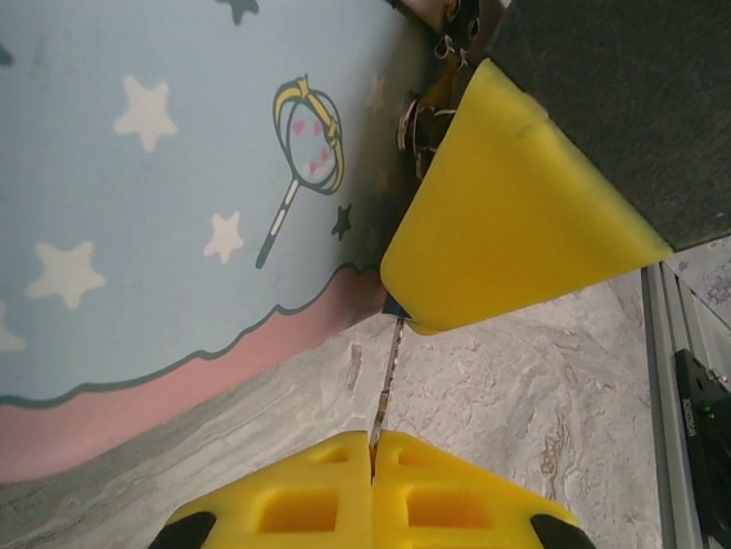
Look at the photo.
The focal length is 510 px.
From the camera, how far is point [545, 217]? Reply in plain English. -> From the viewpoint of this photo, point [545, 217] is 6.2 centimeters away.
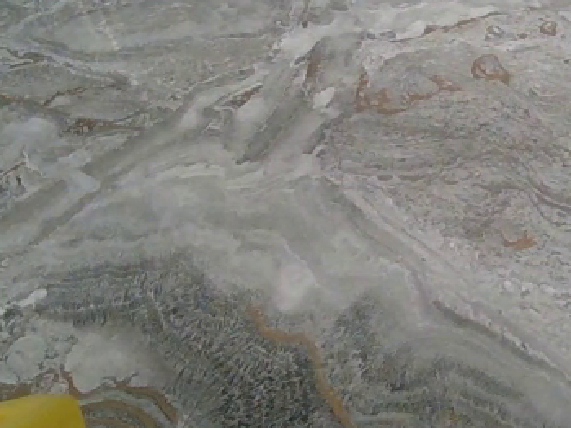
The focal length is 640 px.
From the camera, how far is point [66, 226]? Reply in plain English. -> From the viewpoint of this photo, point [66, 226] is 19.9 centimeters away.
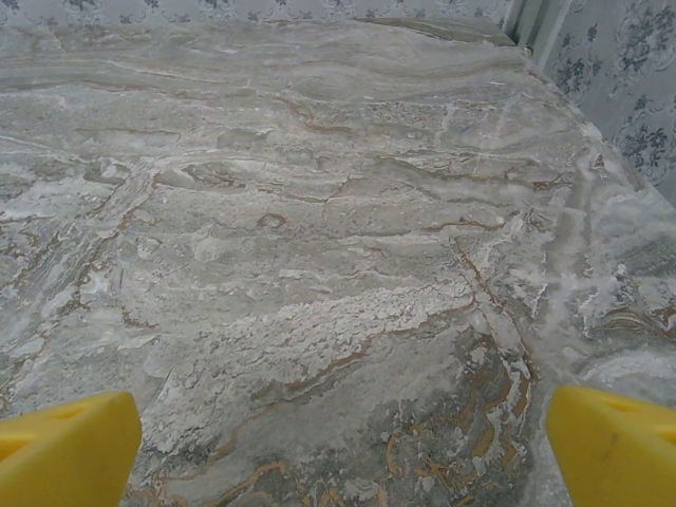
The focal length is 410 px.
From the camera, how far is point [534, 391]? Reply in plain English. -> From the viewpoint of this photo, point [534, 391] is 16.5 centimeters away.
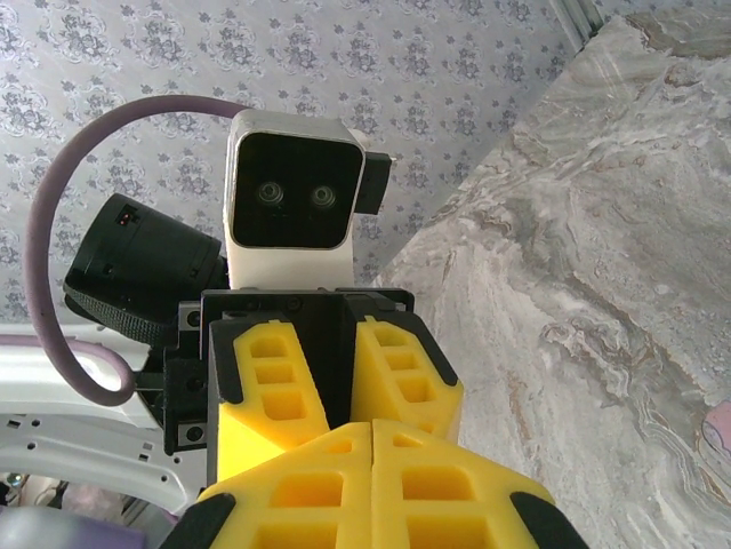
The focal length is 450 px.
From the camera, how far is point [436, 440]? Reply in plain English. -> From the viewpoint of this photo, point [436, 440] is 8.0 centimeters away.
